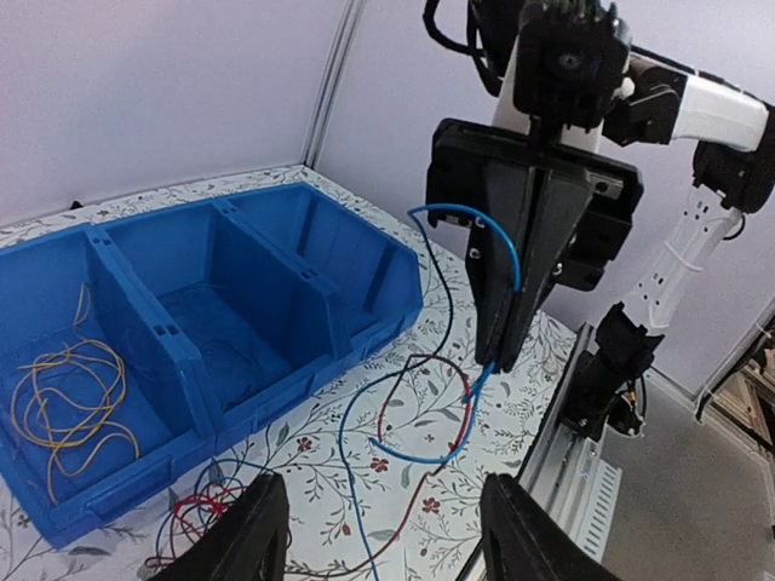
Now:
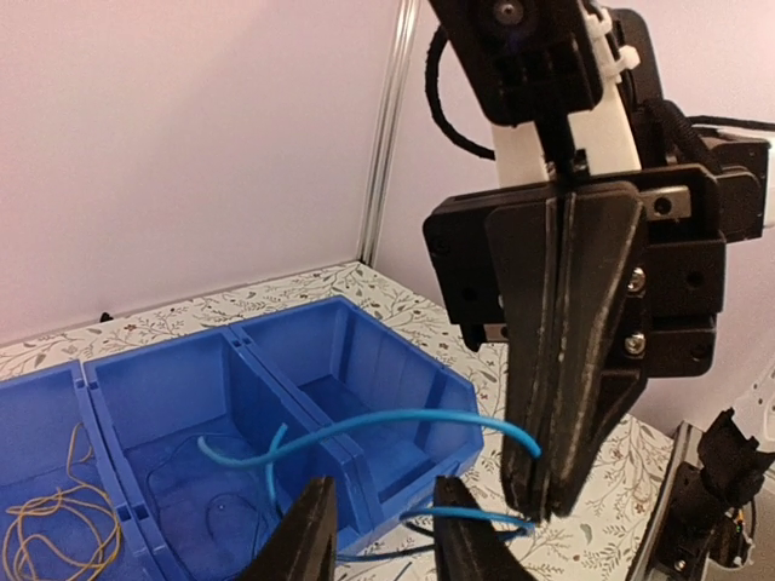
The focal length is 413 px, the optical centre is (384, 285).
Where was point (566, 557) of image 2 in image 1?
[490, 404]
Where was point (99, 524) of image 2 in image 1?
[103, 374]
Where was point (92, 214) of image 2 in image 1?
[74, 106]
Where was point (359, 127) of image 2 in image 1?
[317, 44]
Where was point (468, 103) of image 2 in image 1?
[419, 33]
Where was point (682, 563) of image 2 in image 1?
[584, 421]
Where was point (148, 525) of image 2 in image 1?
[182, 338]
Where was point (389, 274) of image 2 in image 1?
[331, 177]
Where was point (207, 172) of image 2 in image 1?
[182, 72]
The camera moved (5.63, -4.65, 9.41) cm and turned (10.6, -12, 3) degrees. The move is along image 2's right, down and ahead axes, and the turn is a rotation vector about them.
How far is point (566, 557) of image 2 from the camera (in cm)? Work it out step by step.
Same point in image 1: (490, 404)
Lens distortion: too large to triangulate
Depth by eye ≈ 31.7 cm
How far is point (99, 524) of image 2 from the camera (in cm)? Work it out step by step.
Same point in image 1: (103, 374)
Lens distortion: too large to triangulate
Depth by eye ≈ 25.7 cm
